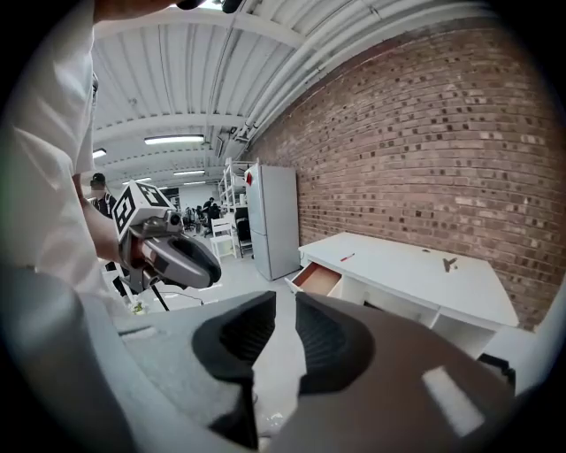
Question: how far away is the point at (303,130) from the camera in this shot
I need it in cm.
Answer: 156.8 cm

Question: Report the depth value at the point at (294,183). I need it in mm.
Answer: 1791 mm

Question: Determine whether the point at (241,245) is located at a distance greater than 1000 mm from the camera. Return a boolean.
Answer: true

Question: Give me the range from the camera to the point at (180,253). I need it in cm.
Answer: 15.4 cm

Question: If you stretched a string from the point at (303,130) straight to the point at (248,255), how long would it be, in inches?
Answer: 96.2 in

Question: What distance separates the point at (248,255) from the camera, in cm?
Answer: 273.1 cm

